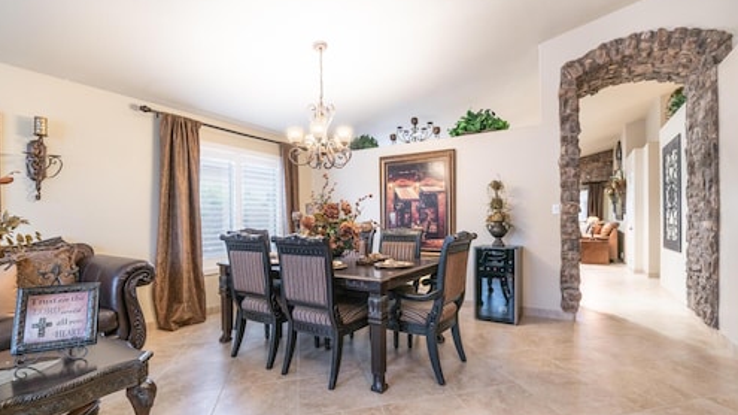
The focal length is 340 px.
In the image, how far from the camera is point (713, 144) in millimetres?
2914

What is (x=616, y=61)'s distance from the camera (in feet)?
11.4

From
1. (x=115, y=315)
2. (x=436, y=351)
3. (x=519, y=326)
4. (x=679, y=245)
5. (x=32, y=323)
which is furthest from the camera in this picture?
(x=679, y=245)

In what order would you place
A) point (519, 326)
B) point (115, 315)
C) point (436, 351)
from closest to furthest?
1. point (436, 351)
2. point (115, 315)
3. point (519, 326)

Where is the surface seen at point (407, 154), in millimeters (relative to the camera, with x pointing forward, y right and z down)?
(4992, 600, -762)

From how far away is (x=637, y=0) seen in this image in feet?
10.9

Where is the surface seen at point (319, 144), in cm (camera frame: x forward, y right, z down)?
(332, -44, -59)

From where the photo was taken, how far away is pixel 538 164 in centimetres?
390

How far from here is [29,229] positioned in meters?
3.19

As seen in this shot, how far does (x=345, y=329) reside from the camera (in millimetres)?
2453

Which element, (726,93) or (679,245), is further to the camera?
(679,245)

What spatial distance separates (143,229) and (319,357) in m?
2.45

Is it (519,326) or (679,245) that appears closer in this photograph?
(519,326)

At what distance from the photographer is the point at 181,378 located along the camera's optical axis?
8.58 ft

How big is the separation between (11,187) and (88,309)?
7.13 feet

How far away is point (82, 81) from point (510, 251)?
4.62 meters

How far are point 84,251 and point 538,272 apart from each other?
4.62 metres

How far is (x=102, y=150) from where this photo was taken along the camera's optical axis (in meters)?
3.66

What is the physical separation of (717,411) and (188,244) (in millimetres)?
4742

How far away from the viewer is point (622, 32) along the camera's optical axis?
135 inches

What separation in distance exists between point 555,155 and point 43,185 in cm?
505

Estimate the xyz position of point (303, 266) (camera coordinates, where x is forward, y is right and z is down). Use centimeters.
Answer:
(245, -45, 42)

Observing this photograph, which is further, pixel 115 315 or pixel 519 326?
pixel 519 326
